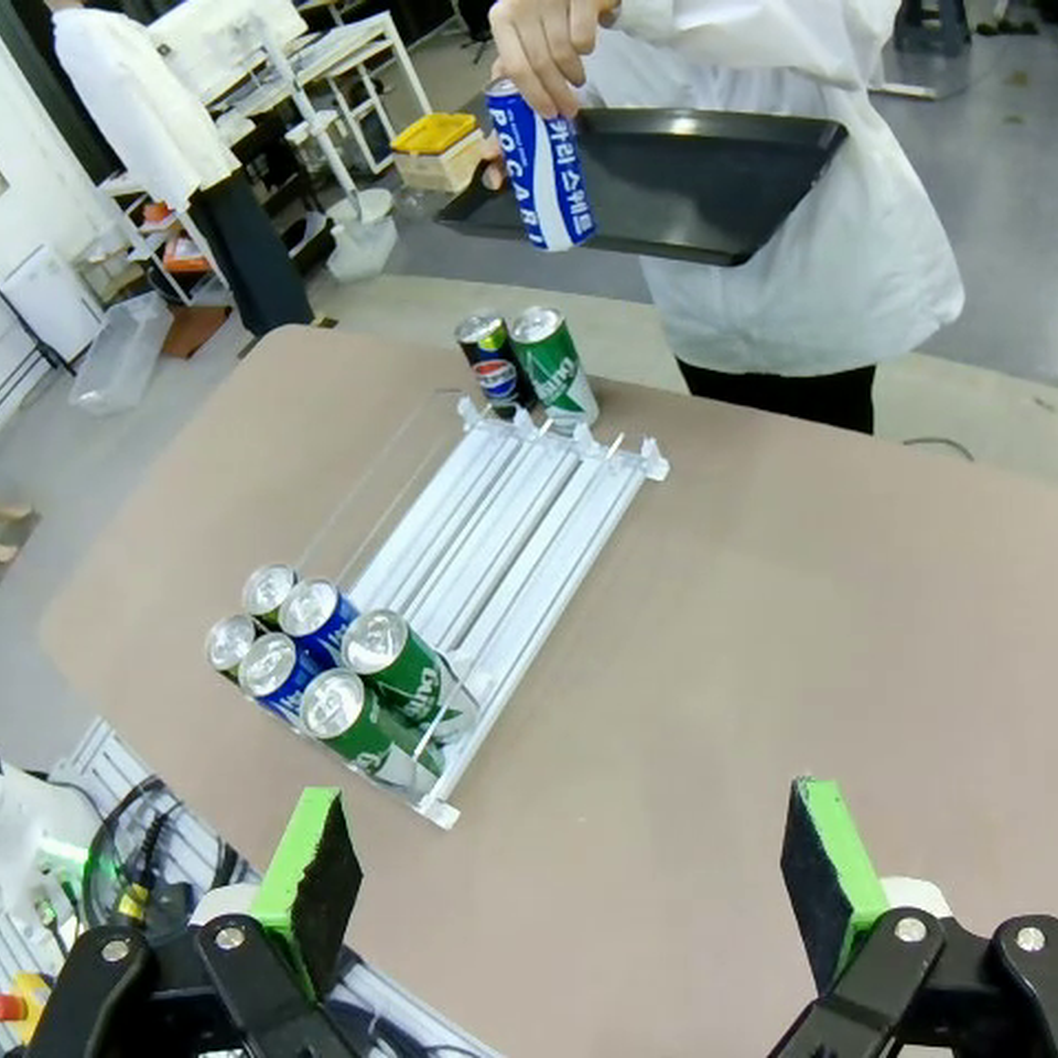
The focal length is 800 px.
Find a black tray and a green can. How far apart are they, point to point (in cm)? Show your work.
Black tray: pixel (686, 186), depth ~ 72.6 cm
Green can: pixel (382, 649), depth ~ 53.6 cm
Offset in the image plane ~ 48.5 cm
Depth offset = 72.6 - 53.6 = 19.0 cm
Total distance = sqrt(offset in the image plane**2 + depth offset**2) = sqrt(48.5**2 + 19.0**2) = 52.1 cm
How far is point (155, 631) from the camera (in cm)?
83.1
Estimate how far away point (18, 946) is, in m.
0.79
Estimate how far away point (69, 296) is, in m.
3.20
